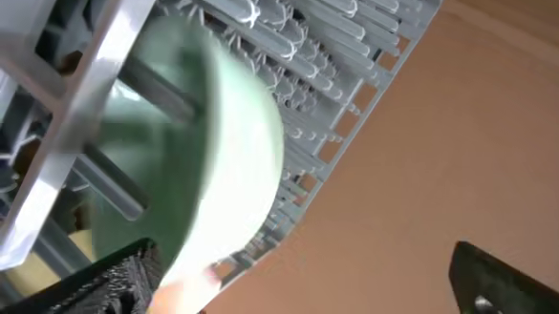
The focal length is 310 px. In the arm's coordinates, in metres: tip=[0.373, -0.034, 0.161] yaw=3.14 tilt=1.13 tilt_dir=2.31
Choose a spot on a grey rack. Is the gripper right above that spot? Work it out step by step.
Grey rack: at (325, 56)
Spot straight below the gripper: (11, 35)
Gap right in the image ≈ 0.217 m
Gap up in the image ≈ -0.212 m
Image right, in the arm's axes = (cos(yaw), sin(yaw)) = (cos(3.14), sin(3.14)) = (-1.000, 0.002)
Image up, in the arm's axes = (-sin(yaw), cos(yaw)) = (-0.002, -1.000)
Move = gap right · image right + gap up · image up = 0.217 · (-1.000, 0.002) + (-0.212) · (-0.002, -1.000) = (-0.217, 0.212) m
Goal = tip + move = (0.373, -0.034) + (-0.217, 0.212) = (0.156, 0.178) m
Distance to move = √((-0.217)² + 0.212²) = 0.303 m
Lined up (within 0.02 m)? 0.303 ≥ 0.02, so no
